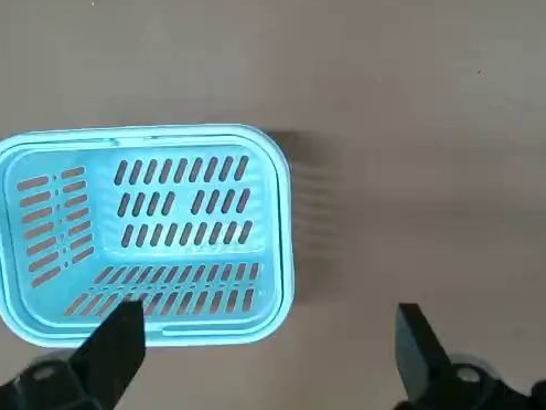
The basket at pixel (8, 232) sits 45.9 centimetres from the camera.
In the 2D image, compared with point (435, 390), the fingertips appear higher.
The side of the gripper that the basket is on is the left.
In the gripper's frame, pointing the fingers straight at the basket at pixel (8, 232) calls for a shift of 30.7 centimetres to the left and 5.4 centimetres down.
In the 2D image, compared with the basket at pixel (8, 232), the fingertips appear lower.
